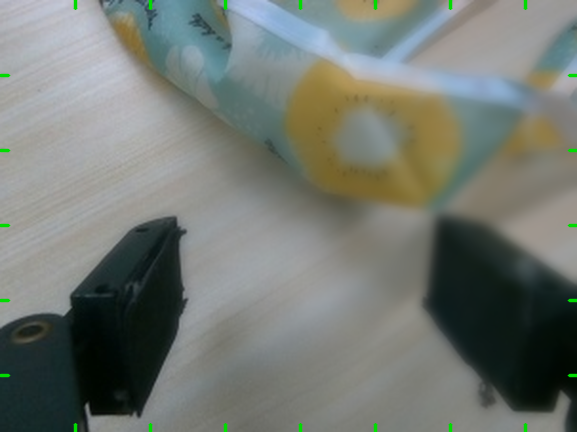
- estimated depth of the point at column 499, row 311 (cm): 8
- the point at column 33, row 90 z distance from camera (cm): 17
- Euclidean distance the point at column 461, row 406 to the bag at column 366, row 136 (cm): 8
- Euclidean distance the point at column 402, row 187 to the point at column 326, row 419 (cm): 7
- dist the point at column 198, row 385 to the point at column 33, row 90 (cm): 14
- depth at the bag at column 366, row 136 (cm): 11
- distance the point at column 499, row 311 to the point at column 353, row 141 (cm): 5
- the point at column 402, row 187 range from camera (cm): 11
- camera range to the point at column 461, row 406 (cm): 12
